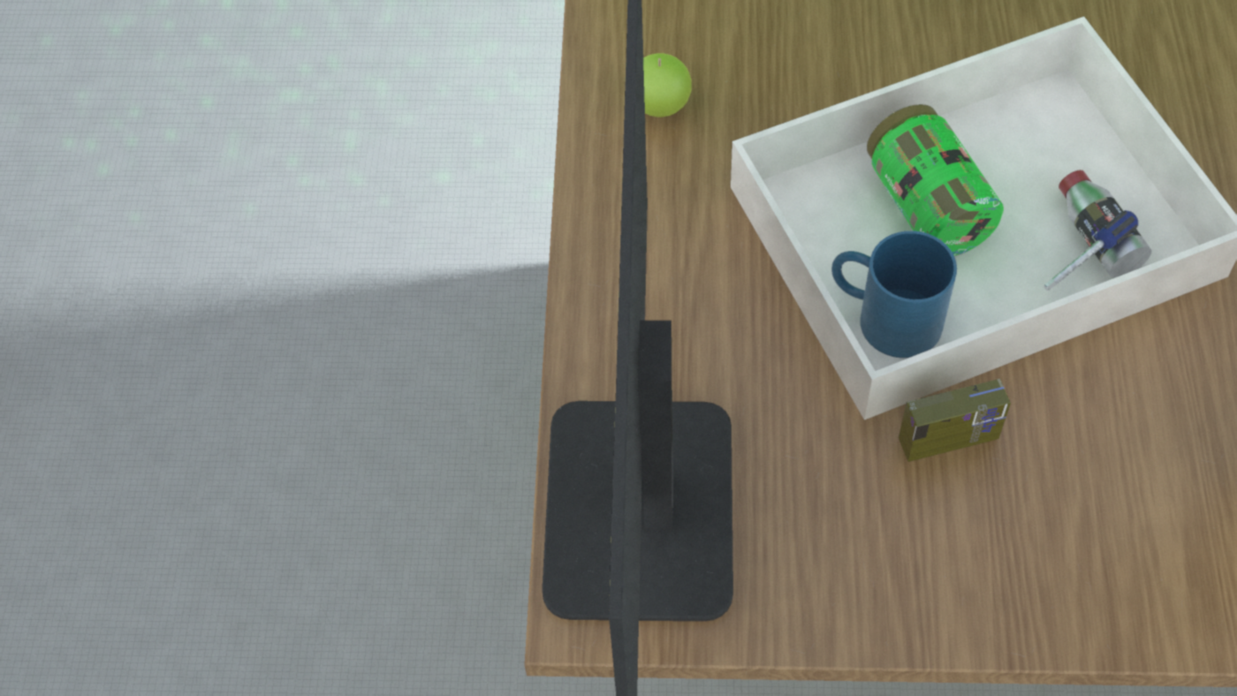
How far away from the viewer does the mug at (x=906, y=277) sit?

1.64m.

whether the screwdriver at (x=1104, y=240) is farther from the viewer than the monitor at (x=642, y=448)

Yes.

What's the depth to pixel (x=846, y=345)?

1.57m.

Which is closer to where the photo was taken from, pixel (x=504, y=342) or the jar at (x=934, y=178)?

The jar at (x=934, y=178).

Of the two, pixel (x=736, y=681) and pixel (x=1085, y=119), which is closest to the camera?

Pixel (x=1085, y=119).

camera distance: pixel (x=19, y=20) less than pixel (x=172, y=441)?

No.

Give me the range from the camera to pixel (x=392, y=281).

2.56m.

